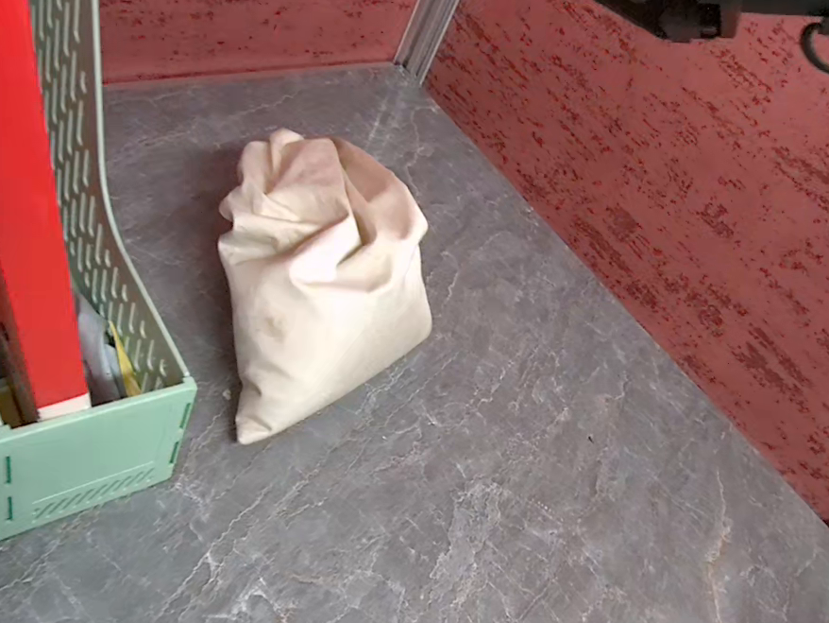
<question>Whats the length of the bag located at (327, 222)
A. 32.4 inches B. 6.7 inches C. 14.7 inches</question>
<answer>B.</answer>
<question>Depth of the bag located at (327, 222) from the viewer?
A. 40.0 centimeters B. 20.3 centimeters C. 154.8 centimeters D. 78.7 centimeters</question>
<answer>A.</answer>
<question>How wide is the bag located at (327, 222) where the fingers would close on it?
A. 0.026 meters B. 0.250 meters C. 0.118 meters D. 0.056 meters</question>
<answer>C.</answer>
